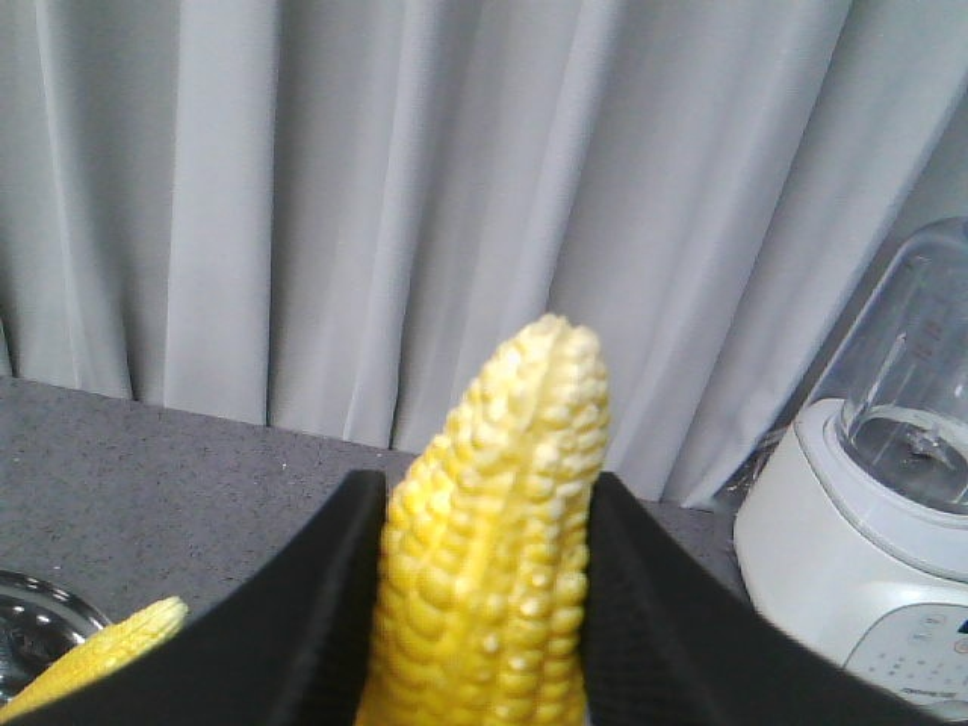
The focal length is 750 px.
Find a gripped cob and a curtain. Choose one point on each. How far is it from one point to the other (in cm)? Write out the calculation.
Gripped cob: pixel (492, 486), depth: about 10.2 cm
Curtain: pixel (227, 183), depth: about 60.1 cm
Offset across the image: about 25.1 cm
Depth offset = 60.1 - 10.2 = 49.9 cm
Total distance = sqrt(offset across the image^2 + depth offset^2) = sqrt(25.1^2 + 49.9^2) = 55.9 cm
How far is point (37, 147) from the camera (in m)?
0.605
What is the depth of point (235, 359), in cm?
70.3
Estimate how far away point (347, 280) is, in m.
0.659
